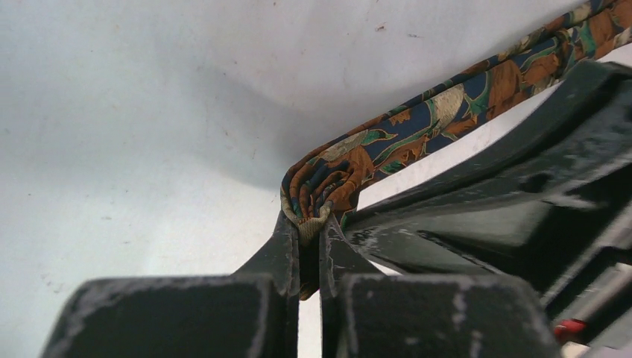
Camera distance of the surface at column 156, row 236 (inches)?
6
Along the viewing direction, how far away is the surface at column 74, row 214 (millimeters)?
143
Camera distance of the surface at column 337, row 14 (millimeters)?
187
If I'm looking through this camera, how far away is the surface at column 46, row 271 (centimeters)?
14
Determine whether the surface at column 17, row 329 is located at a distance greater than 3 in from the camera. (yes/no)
yes
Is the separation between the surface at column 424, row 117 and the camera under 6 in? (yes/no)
no
